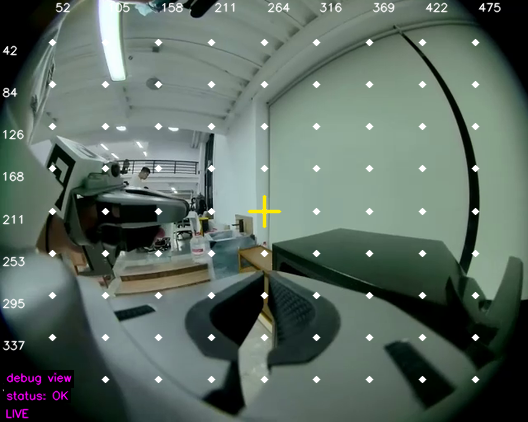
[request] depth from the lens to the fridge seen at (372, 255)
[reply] About 0.2 m
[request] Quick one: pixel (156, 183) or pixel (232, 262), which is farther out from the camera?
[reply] Pixel (156, 183)
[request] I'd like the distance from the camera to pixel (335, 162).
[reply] About 0.9 m
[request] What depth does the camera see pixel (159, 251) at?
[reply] About 2.1 m
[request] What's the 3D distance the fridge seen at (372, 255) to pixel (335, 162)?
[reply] About 0.9 m
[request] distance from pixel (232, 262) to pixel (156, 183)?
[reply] About 6.7 m
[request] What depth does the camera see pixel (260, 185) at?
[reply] About 1.5 m
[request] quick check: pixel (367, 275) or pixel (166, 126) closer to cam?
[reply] Pixel (367, 275)
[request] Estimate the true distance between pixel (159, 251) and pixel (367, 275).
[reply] About 3.2 m
